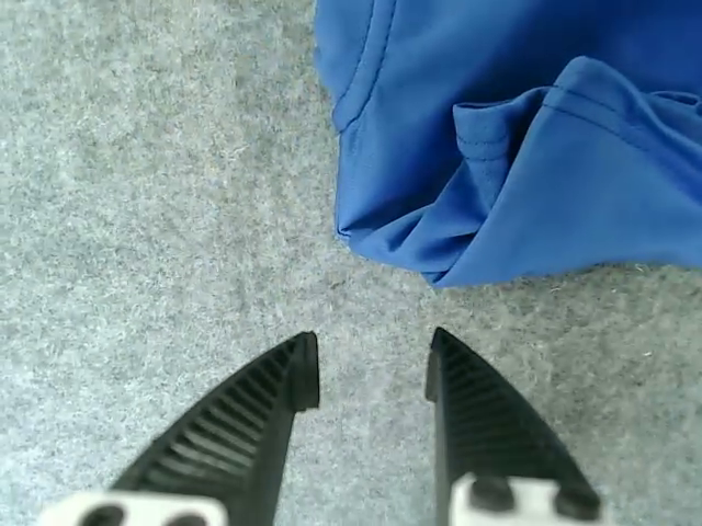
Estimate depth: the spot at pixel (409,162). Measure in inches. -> 6.9 inches.
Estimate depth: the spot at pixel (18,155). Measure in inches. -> 7.9 inches.
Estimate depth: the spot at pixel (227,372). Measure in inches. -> 9.1 inches.
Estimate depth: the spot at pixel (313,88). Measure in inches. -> 7.6 inches.
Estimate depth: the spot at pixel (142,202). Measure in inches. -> 8.1 inches.
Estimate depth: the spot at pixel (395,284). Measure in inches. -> 8.6 inches.
